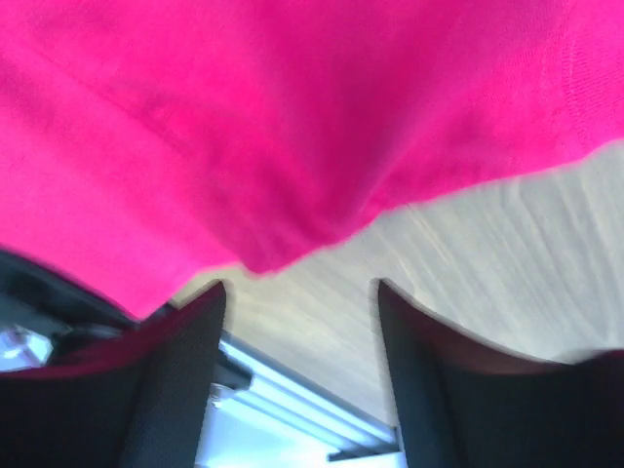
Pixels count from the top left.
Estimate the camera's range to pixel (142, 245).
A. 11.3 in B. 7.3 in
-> B
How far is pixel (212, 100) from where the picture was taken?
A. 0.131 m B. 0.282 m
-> A
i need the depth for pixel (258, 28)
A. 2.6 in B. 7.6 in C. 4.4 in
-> C
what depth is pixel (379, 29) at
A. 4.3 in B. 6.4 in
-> A
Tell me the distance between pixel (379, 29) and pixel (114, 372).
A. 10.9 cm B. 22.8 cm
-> A
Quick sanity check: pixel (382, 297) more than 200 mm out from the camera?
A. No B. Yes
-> A
